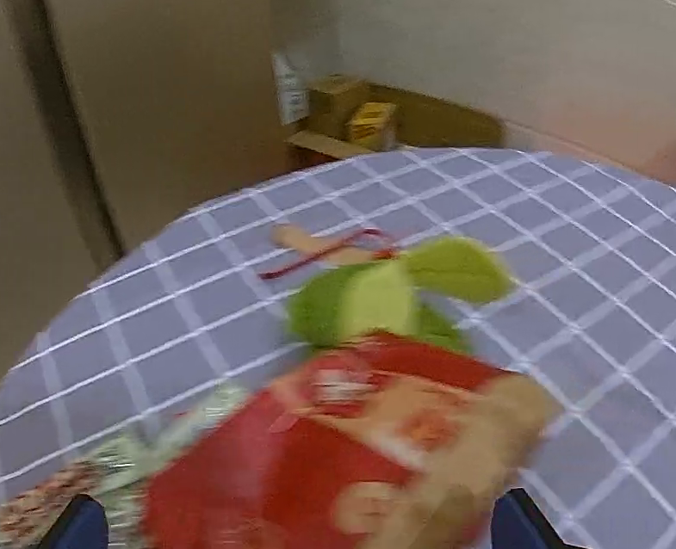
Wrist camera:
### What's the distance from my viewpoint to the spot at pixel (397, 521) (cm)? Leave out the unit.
11.9

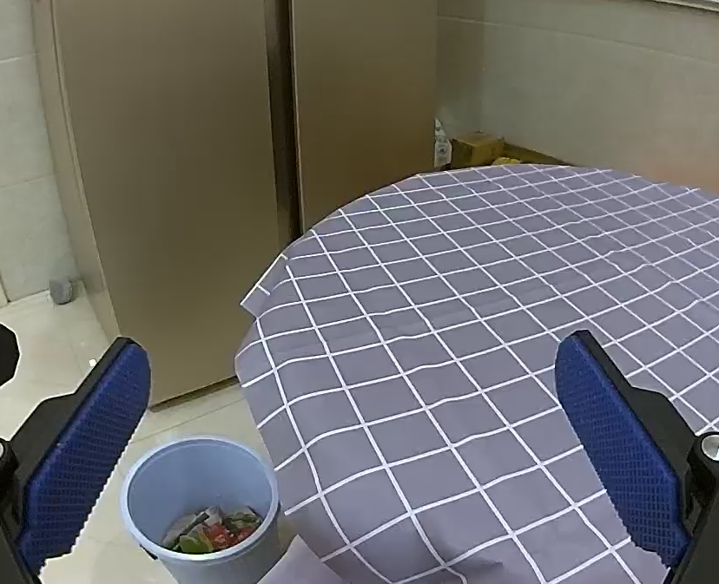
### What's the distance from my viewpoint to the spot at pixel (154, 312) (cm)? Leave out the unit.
107.5

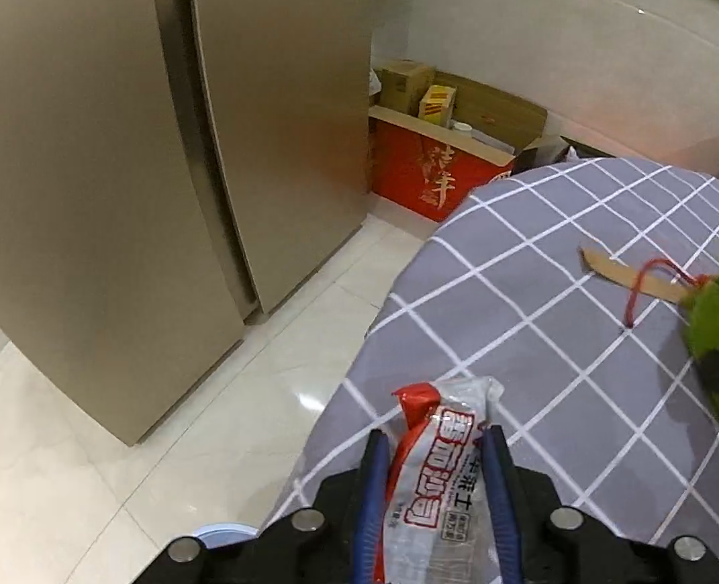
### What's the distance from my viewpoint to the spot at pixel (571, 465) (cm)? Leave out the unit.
12.1

